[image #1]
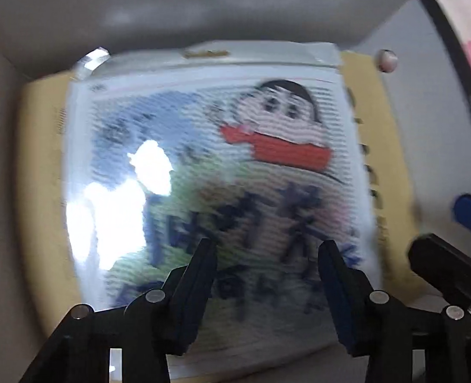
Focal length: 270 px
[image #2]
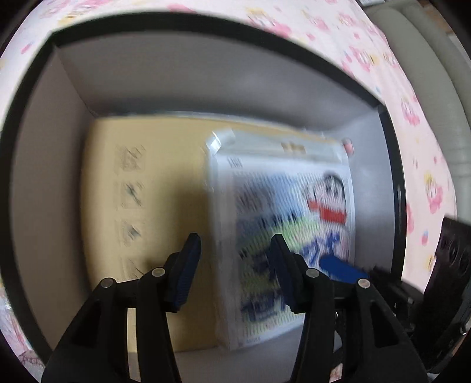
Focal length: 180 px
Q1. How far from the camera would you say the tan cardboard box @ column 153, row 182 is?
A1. ~12.8 cm

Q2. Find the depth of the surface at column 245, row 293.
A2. ~13.0 cm

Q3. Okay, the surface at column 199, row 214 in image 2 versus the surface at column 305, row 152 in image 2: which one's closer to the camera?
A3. The surface at column 199, row 214 in image 2

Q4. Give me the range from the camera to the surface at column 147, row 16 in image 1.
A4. ~13.5 cm

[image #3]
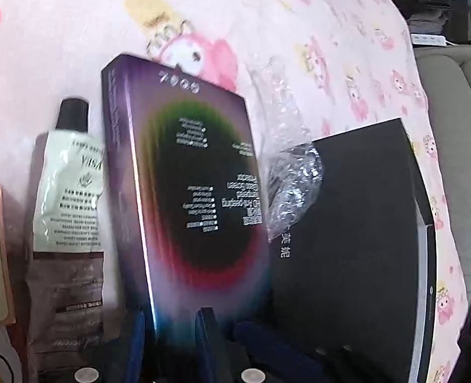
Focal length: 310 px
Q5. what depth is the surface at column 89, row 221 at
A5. ~11.7 cm

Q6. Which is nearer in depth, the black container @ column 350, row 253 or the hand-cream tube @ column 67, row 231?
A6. The hand-cream tube

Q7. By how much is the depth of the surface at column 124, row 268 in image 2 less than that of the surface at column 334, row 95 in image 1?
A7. 3.9 cm

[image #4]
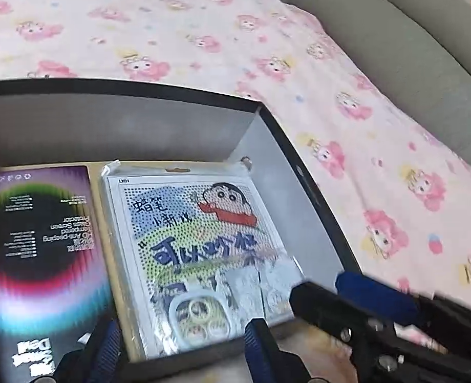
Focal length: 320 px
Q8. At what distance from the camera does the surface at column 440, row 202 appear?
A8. ~48.6 cm

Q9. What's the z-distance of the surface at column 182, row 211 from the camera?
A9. ~29.2 cm

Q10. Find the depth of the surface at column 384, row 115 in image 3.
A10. ~62.2 cm

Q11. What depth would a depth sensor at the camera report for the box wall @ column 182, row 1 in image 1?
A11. ~12.9 cm

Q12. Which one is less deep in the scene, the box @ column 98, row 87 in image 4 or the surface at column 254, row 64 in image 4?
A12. The box @ column 98, row 87 in image 4

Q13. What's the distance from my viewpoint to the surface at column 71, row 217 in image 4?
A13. ~23.0 cm

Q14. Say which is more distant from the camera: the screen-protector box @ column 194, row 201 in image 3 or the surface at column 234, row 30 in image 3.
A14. The surface at column 234, row 30 in image 3

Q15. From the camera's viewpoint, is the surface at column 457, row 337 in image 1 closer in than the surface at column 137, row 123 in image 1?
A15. Yes

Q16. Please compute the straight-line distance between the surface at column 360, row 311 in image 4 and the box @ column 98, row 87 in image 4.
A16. ~26.6 cm

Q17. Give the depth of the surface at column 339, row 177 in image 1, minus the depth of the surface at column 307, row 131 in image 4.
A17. -41.6 cm

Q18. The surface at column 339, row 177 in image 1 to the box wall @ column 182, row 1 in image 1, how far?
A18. ~14.4 cm

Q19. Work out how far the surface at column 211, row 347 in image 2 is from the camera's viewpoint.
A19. ~11.7 cm

